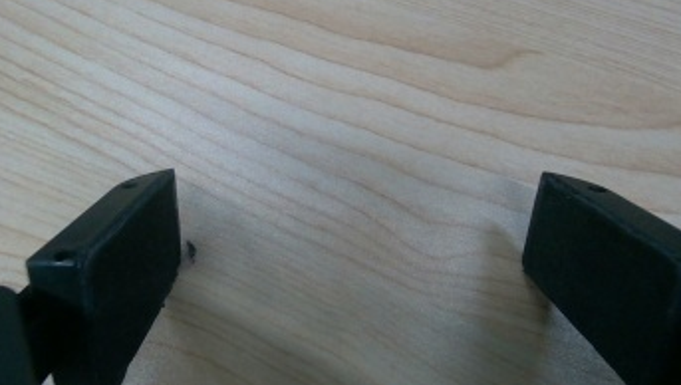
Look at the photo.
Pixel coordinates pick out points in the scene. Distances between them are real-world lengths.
the point at (570,219) ↔ the point at (56,66) distance:
14.3 centimeters
point-to-point distance the point at (217,133)–the point at (459,141):
6.8 centimeters
the point at (217,133) camera range:
11.9 centimeters
camera-to-point at (298,42) distance:
13.3 centimeters
point-to-point distance the point at (588,54)–the point at (678,197):
4.8 centimeters
depth reading for the point at (678,197):
12.1 centimeters
front-most of the point at (570,219), the point at (56,66):
the point at (570,219)
lens-to-point at (459,141) distance:
12.2 centimeters
